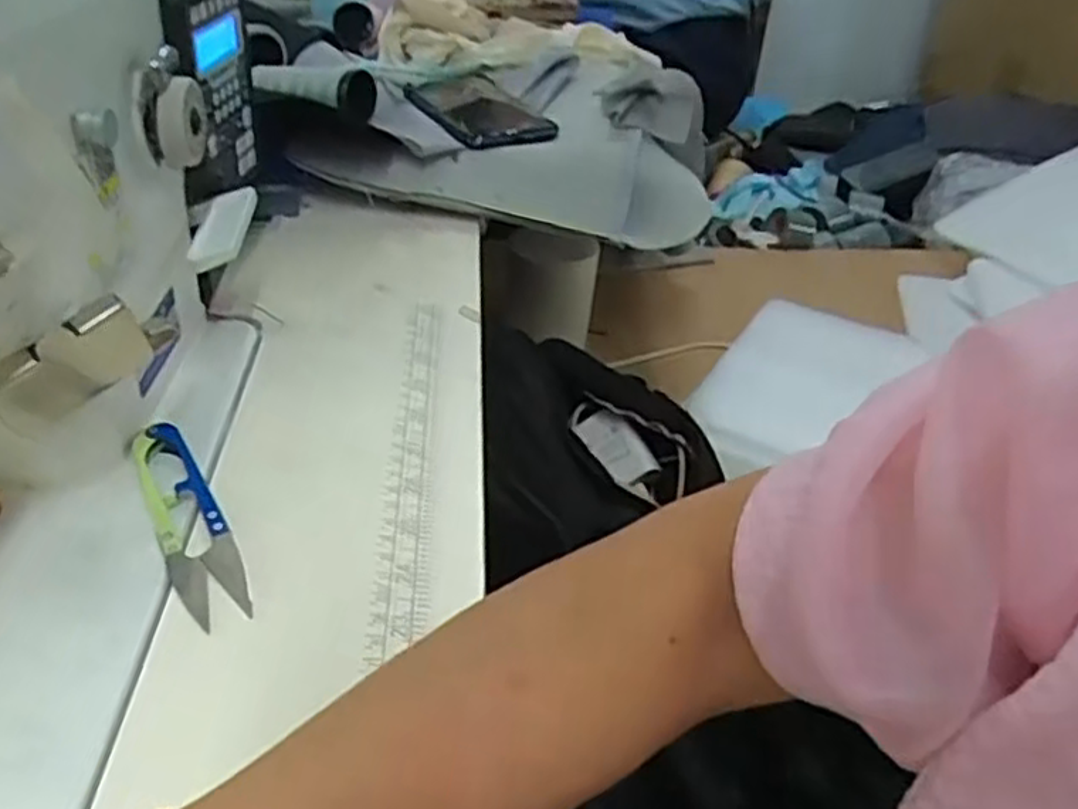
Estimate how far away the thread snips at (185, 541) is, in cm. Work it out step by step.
Opposite edges: (137, 435), (209, 632)
Physical span ≈ 8.8 cm
Span in the image = sqrt((209 - 137)^2 + (632 - 435)^2) = 210 px
Focal length ≈ 880 px
Distance from the camera = focal length * physical span / span in the image = 880 * 8.8 / 210 = 36.9 cm
